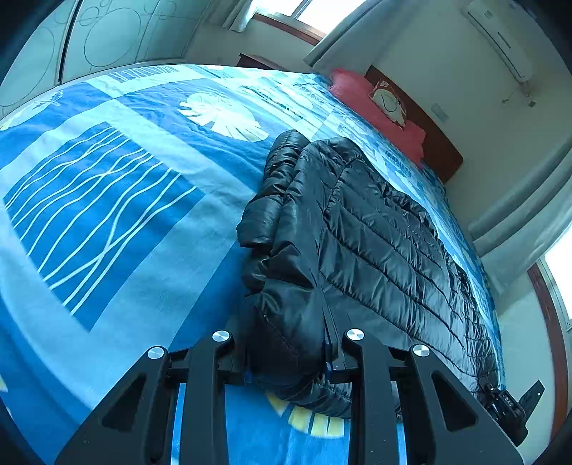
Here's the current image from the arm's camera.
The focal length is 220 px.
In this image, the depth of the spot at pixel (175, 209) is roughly 6.0 inches.
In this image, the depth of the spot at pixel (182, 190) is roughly 6.5 inches.
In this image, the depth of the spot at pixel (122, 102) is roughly 6.9 inches.
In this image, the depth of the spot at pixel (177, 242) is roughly 5.6 inches.
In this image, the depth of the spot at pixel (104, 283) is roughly 3.8 inches.
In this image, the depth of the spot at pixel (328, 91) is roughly 43.5 inches.
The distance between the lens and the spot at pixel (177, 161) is 7.0 inches.
